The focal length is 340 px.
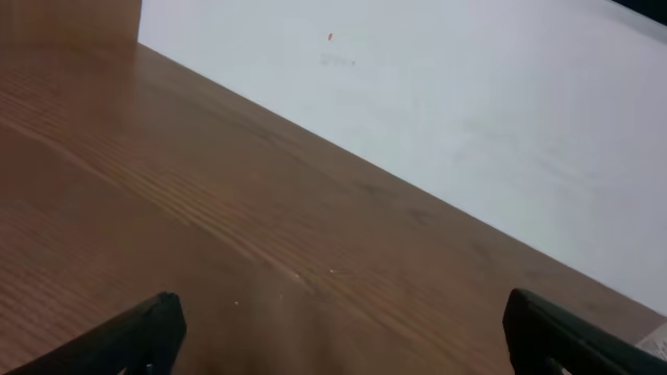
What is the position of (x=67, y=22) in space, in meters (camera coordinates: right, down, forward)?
(-0.416, -0.257, 0.517)

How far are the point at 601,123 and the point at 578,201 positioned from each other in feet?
0.432

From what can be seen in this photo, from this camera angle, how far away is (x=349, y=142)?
2.048 feet

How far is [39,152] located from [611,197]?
76.6cm

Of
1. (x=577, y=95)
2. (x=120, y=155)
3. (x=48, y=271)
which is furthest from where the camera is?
(x=577, y=95)

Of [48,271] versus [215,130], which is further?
[215,130]

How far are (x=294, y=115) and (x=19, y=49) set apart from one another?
402 mm

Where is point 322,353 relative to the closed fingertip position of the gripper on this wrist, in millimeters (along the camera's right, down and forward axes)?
(-10, 101, 180)

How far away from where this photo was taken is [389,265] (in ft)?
1.329

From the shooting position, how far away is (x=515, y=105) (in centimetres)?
52.3

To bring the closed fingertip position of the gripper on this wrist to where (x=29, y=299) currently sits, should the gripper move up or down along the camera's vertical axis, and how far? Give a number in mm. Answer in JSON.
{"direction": "down", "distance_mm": 40}

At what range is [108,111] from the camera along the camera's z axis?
16.86 inches

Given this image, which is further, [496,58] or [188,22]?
[188,22]

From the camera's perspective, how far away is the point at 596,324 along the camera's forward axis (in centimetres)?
48.6

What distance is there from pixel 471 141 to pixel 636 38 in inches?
9.57

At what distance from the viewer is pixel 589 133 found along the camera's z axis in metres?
0.510

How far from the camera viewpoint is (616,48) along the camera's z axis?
0.459m

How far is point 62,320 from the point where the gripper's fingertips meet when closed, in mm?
224

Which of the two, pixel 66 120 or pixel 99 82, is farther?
pixel 99 82

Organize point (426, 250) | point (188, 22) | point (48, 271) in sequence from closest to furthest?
1. point (48, 271)
2. point (426, 250)
3. point (188, 22)

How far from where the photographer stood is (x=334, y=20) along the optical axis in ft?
1.783

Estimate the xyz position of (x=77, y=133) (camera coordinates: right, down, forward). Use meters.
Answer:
(-0.287, -0.061, 0.372)

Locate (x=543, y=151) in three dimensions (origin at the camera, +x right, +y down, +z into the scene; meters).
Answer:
(0.333, -0.059, 0.539)

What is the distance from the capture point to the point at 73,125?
1.247ft

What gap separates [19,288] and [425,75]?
53.6 cm

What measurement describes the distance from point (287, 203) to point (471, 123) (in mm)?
334

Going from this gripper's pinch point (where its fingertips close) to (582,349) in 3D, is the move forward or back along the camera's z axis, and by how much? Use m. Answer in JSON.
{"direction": "back", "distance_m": 0.029}
